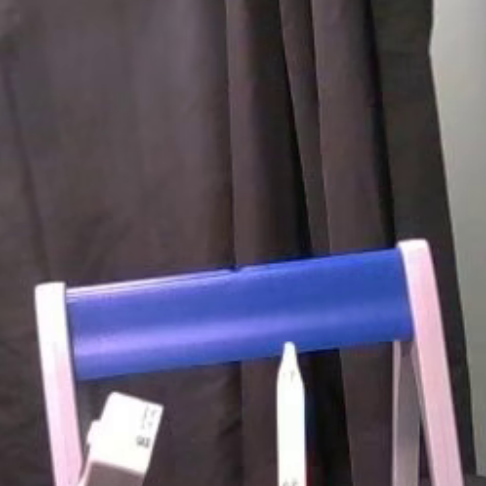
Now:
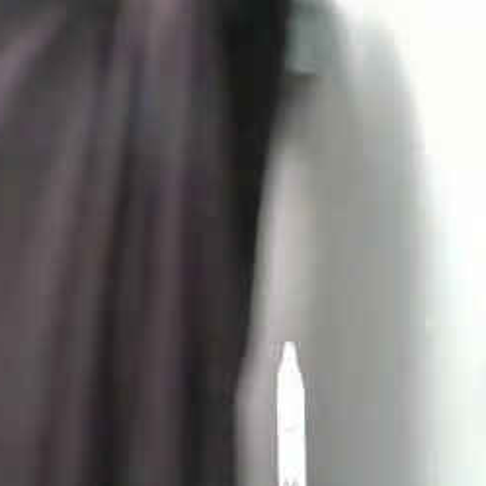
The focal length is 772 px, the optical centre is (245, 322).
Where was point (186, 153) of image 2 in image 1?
out of view
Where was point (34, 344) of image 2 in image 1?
[185, 58]
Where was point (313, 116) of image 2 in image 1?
out of view
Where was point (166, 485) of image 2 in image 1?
[355, 162]
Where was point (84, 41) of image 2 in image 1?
out of view
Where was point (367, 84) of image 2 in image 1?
out of view
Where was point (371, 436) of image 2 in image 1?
out of view
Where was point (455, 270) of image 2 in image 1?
out of view
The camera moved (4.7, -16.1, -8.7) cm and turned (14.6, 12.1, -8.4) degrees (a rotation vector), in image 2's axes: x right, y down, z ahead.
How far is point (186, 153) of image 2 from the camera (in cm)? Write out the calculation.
Same point in image 1: out of view, so can't triangulate
Depth by eye ≈ 108.7 cm
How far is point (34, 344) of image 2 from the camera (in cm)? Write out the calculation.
Same point in image 1: (185, 58)
Lens distortion: small
Corrected for the turn = (185, 58) rotated by (-14.6, -12.1, 8.4) degrees = (48, 241)
Shift in y = 241 - 344 = -103 px
Pixels from centre = 241 - 322 = -81 px
Depth = (focal length × move down - pixels from centre × move ahead) / shift = (772 × (-16.1) - (-81) × (-8.7)) / (-103) = (-12429.2 - 704.7) / (-103) = -13133.9 / (-103) = 127.5 cm
